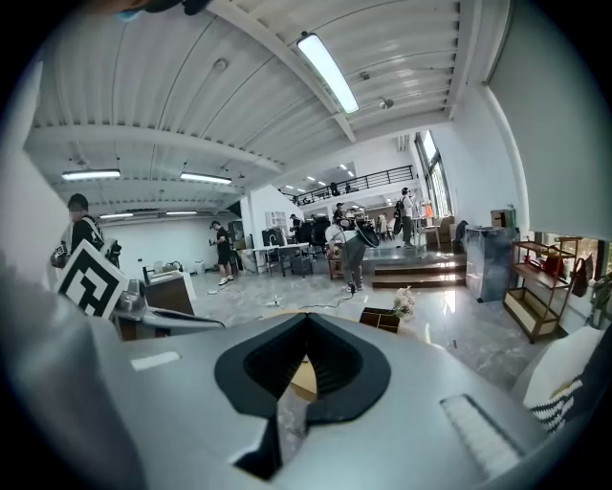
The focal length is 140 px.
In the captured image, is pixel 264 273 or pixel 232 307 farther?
pixel 264 273

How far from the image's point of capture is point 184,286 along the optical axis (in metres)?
1.295

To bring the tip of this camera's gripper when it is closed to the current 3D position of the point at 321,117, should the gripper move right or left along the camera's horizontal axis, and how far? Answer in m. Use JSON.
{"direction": "right", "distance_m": 0.246}

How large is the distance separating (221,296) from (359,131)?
14.095 ft

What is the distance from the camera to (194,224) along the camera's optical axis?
16.293 ft

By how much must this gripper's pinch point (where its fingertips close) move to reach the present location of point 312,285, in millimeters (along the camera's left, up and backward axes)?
(-107, -776, -2597)

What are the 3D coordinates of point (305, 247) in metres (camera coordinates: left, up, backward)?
(0.035, -0.114, -3.421)

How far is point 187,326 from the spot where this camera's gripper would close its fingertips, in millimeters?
129

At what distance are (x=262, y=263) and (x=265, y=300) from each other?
2.375 meters

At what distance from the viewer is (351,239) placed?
1.848 metres

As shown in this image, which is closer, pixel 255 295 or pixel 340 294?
pixel 340 294

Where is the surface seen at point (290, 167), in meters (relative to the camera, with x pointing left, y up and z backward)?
(0.411, 1.855, -3.279)

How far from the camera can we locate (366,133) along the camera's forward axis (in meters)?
2.199

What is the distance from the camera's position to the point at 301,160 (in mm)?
3064

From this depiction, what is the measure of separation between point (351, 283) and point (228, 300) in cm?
222.4

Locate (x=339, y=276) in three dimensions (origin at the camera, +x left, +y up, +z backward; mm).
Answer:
(-702, -714, -2982)

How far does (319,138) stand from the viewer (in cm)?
249.0

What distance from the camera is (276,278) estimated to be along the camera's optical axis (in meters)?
3.503

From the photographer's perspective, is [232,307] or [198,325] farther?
[232,307]

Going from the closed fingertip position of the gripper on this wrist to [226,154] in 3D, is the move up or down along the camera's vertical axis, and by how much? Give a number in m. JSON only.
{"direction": "up", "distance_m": 1.700}

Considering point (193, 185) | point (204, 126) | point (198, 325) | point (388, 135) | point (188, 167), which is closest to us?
point (198, 325)

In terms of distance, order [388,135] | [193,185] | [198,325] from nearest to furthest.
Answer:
[198,325] < [388,135] < [193,185]

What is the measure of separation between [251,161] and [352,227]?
248.1 centimetres

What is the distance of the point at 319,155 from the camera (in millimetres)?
2792

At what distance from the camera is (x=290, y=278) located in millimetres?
3426

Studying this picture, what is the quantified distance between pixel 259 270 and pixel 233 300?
6.796 ft

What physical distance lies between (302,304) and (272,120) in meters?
2.878
